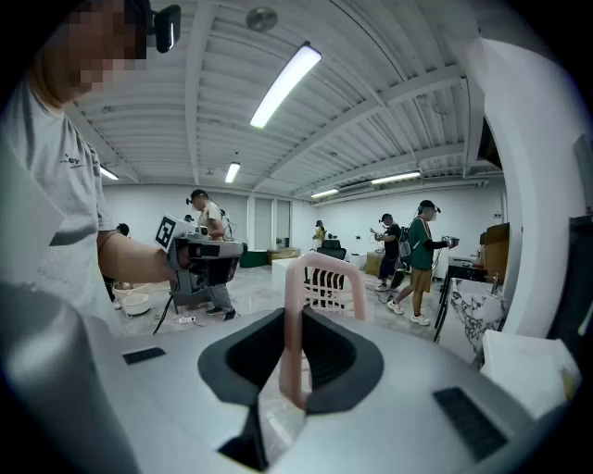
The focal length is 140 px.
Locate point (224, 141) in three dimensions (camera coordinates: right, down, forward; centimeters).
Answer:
(-130.9, -179.0, 206.1)

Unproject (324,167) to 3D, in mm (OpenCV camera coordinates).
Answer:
(700, -1846, 3276)

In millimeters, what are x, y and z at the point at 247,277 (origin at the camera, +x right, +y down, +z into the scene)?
(-1242, 946, 3366)

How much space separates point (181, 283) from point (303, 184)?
15.883ft

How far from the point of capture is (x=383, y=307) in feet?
6.366

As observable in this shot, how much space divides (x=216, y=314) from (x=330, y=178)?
418.6 cm

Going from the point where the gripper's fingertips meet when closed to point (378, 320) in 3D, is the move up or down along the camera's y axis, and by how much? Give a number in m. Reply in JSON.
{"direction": "down", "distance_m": 1.079}

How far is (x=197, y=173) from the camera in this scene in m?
2.903

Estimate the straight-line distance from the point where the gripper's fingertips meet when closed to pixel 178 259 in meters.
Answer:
0.232

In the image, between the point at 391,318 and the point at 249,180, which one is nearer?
the point at 391,318

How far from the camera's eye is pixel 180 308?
1608 millimetres

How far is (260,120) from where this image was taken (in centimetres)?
135.2

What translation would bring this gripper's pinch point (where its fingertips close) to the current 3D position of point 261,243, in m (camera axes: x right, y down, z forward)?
(-1.309, 0.066, 5.013)

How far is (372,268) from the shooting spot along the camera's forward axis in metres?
3.671

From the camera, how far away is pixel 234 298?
2.232 meters

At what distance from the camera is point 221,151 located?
238.4 centimetres

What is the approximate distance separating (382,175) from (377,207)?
1122mm

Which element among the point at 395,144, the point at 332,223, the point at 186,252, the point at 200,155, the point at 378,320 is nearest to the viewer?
the point at 186,252

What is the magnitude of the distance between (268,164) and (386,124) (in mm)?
2610

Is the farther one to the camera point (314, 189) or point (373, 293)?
point (314, 189)

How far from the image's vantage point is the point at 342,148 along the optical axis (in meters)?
2.400

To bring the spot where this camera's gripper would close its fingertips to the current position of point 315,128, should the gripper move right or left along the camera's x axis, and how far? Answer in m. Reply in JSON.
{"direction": "right", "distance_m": 0.301}

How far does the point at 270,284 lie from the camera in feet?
9.760

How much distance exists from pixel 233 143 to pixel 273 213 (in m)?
3.095

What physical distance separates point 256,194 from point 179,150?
113.82 inches

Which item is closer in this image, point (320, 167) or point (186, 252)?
point (186, 252)

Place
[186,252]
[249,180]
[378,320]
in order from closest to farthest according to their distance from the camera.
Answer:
[186,252] < [378,320] < [249,180]
